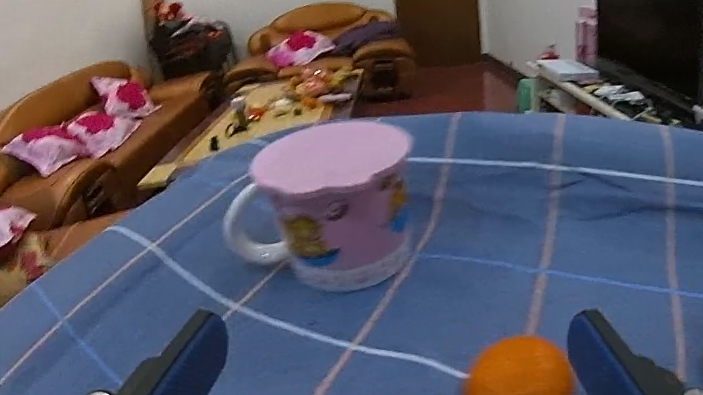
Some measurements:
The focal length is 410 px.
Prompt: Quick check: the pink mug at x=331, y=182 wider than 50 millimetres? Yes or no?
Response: yes

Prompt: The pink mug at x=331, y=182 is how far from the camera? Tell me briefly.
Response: The depth of the pink mug at x=331, y=182 is 0.216 metres.

